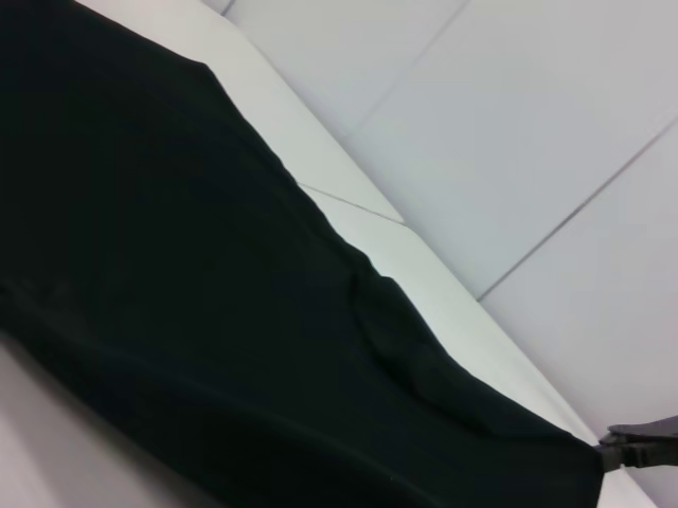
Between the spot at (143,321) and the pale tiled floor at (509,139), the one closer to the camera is the spot at (143,321).
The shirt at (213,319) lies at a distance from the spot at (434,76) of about 81.6 centimeters.
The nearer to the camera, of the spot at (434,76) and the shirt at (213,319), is the shirt at (213,319).
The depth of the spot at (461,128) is 107.2 centimeters.
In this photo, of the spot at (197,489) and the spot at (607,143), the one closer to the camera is the spot at (197,489).
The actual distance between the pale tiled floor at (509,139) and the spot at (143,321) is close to 80.9 centimeters.
